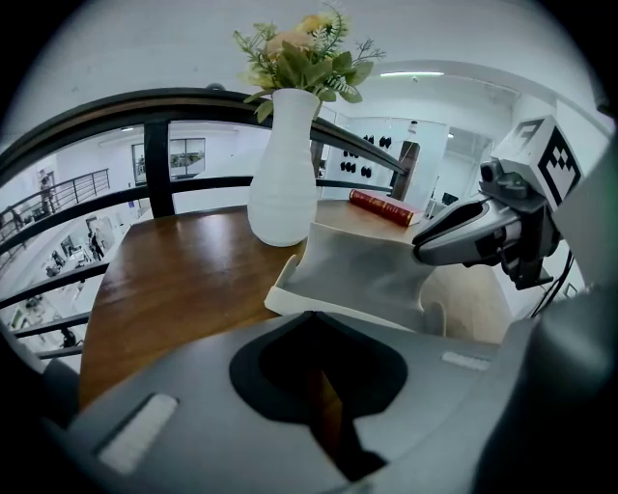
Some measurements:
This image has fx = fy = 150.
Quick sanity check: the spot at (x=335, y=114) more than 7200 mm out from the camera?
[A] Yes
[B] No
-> [B]
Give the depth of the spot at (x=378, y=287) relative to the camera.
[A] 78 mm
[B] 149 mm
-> [B]
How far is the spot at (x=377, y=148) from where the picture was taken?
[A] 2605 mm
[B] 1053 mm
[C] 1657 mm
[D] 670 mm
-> [D]
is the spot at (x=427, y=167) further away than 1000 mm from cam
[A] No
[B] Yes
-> [B]
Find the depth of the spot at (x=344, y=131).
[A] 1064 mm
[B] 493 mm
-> [B]
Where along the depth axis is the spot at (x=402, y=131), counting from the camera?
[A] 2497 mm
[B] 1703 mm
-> [A]
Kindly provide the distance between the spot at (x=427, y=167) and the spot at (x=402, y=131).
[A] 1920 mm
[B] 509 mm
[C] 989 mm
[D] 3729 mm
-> [C]
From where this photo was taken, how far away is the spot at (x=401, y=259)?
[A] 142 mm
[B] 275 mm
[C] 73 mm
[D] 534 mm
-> [A]
